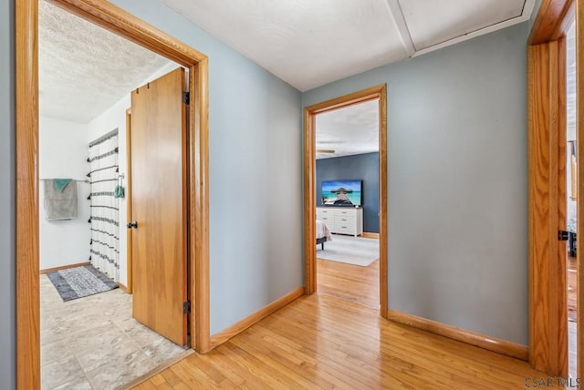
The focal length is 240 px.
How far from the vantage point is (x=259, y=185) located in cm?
231

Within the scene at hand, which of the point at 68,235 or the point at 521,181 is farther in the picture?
the point at 68,235

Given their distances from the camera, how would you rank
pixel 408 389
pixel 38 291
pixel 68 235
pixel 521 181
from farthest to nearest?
pixel 68 235
pixel 521 181
pixel 408 389
pixel 38 291

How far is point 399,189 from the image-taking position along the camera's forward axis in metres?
2.22

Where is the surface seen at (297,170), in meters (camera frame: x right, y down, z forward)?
(0.06, -0.28, 2.83)

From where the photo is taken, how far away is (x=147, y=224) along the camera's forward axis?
209 centimetres

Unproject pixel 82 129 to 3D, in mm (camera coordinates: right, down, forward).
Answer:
(-3644, -1135, 4180)

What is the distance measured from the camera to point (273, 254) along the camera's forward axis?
2.46 meters

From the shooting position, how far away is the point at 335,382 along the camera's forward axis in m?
1.49

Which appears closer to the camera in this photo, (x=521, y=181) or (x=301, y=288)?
(x=521, y=181)

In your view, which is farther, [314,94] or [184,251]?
[314,94]

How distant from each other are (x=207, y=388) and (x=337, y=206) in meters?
6.16

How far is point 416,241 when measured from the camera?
2.13m

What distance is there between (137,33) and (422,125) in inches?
86.0

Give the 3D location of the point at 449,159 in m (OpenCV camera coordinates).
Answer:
(1.29, -0.29, 1.97)

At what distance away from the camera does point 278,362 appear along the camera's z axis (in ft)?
5.50

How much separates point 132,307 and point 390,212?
2.66m

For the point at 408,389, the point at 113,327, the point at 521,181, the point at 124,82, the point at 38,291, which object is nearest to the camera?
the point at 38,291

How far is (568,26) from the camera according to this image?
1.42 meters

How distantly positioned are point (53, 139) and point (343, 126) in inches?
191

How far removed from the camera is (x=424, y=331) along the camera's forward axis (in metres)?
2.05

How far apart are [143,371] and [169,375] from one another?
0.20 m

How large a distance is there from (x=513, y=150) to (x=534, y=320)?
1.16 meters
